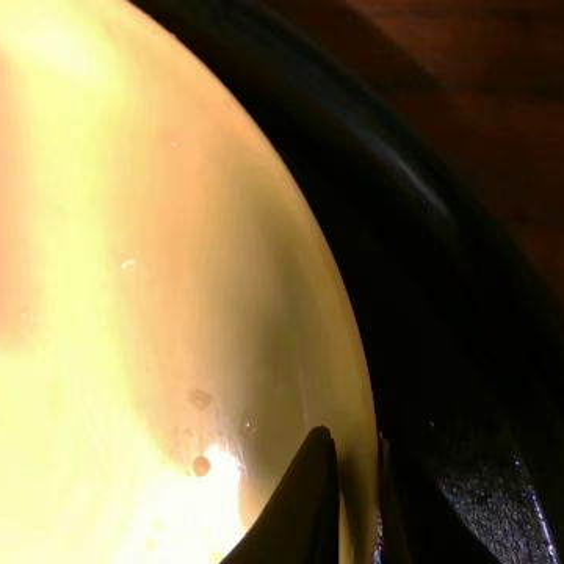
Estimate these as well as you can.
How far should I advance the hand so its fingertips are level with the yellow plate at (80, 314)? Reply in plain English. Close to 20 mm.
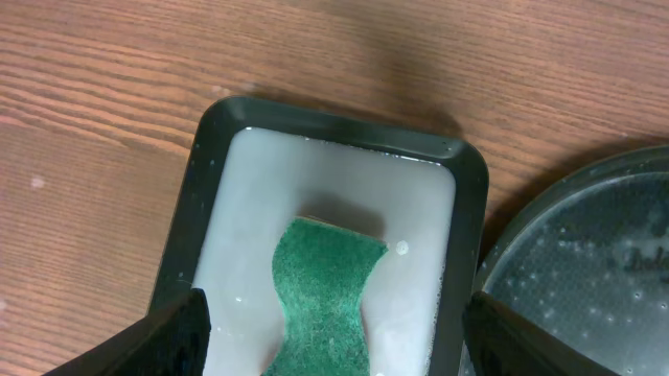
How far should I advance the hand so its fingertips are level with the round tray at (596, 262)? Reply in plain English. Close to 121 mm.
